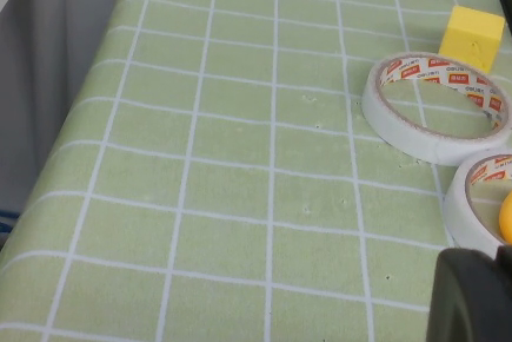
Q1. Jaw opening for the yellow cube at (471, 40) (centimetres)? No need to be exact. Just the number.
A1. 3

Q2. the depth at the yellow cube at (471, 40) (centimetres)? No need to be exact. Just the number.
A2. 48

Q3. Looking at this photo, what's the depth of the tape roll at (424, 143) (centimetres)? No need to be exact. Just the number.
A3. 42

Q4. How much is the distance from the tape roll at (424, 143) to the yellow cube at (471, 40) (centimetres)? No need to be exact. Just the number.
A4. 10

